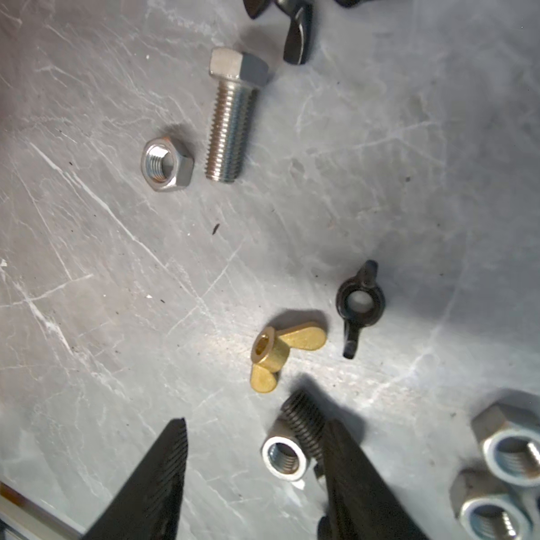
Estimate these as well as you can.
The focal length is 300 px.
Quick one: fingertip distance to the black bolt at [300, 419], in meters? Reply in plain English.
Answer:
About 0.058 metres.
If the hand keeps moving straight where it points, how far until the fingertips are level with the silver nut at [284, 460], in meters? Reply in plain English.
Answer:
0.035 metres along the approach axis.
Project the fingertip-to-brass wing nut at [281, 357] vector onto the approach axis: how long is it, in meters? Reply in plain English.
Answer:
About 0.045 metres along the axis.
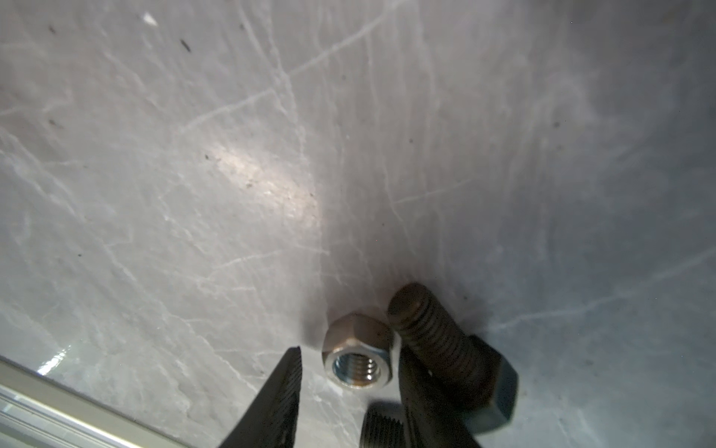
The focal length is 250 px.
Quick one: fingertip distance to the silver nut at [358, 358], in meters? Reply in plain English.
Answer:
About 0.006 metres.
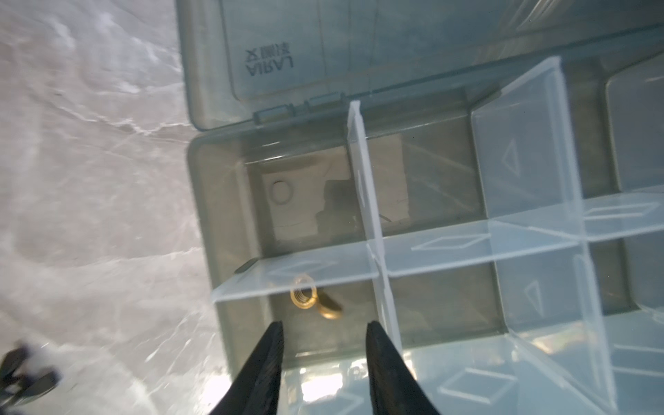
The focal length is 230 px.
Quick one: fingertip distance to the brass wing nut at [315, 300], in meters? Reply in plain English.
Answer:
About 0.052 metres.
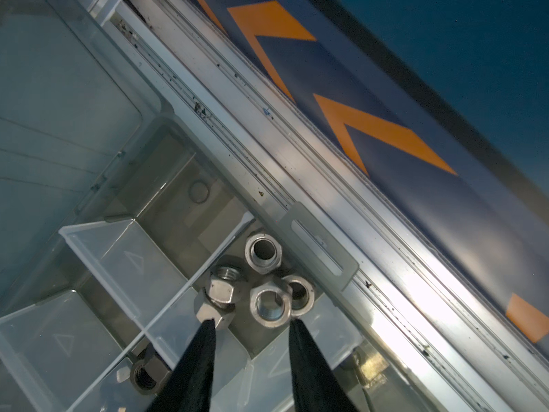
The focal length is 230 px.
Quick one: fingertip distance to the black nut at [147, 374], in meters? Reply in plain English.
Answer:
About 0.112 metres.
